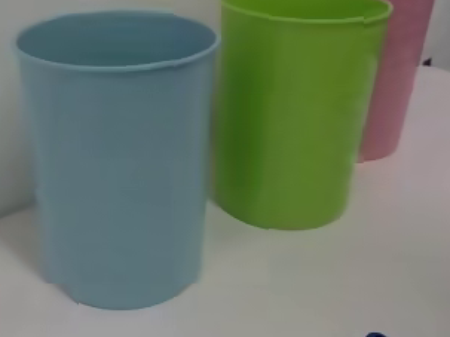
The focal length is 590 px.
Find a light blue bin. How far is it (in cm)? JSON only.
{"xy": [118, 159], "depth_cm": 43.1}
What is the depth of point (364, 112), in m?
0.58
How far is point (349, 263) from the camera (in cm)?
56.1
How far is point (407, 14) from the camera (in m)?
0.66
